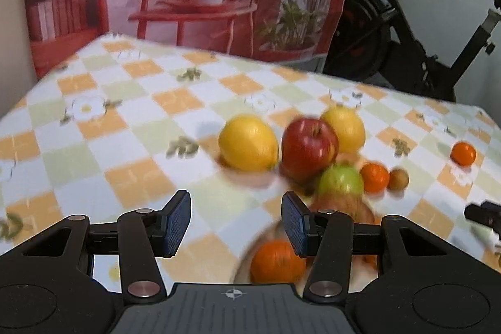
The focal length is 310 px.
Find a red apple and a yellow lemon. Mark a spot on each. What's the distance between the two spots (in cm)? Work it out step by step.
Red apple: at (310, 144), depth ≈ 29.0 cm
Yellow lemon: at (343, 118), depth ≈ 34.2 cm
Gap in the image plane ≈ 5.8 cm
Depth gap = 34.2 − 29.0 = 5.2 cm
Total distance = √(gap in the image plane² + depth gap²) = √(5.8² + 5.2²) = 7.8 cm
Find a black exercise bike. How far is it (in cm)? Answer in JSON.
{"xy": [363, 49], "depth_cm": 136.2}
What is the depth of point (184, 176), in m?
0.306
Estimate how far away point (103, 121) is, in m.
0.353
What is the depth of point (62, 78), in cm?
42.0
